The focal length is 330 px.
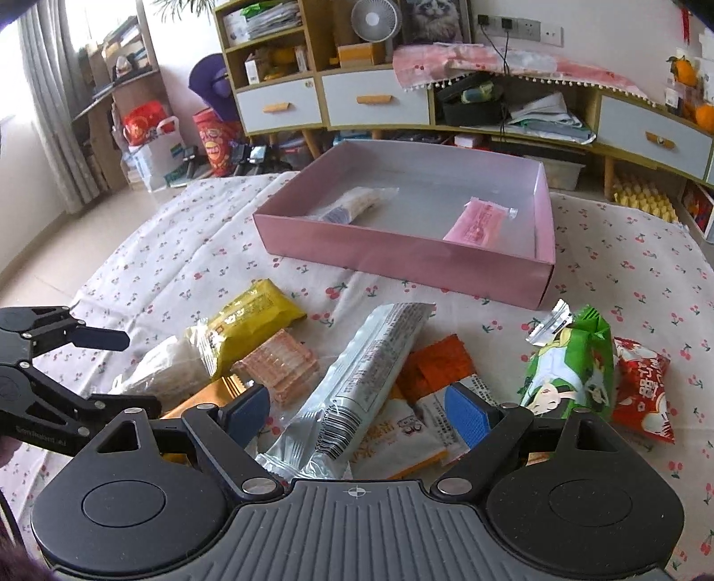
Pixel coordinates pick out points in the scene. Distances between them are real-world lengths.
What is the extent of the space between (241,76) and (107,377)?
1302mm

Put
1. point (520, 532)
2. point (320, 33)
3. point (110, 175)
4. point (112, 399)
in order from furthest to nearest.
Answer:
point (110, 175)
point (320, 33)
point (112, 399)
point (520, 532)

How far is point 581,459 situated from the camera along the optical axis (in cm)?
5.6

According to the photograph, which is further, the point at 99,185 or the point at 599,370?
the point at 99,185

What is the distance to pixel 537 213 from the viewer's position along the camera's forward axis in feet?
0.991

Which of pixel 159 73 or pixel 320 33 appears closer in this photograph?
pixel 320 33

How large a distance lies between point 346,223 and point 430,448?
206mm

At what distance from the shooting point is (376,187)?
0.381 m

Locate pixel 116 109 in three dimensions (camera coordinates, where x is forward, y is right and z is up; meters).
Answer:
(1.259, -1.365, 1.121)

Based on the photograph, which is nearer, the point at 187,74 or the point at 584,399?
the point at 584,399

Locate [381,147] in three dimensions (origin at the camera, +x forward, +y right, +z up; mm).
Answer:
(384, 29, 201)

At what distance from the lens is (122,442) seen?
67mm

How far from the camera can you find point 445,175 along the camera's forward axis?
0.374 m

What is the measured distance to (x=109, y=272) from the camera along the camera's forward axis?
36.3 cm

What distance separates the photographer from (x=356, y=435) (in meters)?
0.144

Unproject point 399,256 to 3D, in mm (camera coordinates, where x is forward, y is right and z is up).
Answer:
(250, 31, 39)

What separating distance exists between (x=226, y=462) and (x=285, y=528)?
0.025 metres

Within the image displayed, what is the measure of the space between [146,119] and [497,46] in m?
1.644

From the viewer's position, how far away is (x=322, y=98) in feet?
3.288

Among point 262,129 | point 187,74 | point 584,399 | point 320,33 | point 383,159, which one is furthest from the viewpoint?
point 187,74

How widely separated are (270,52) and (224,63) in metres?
0.206

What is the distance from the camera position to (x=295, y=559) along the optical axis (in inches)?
1.50

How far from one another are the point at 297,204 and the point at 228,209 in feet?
0.441
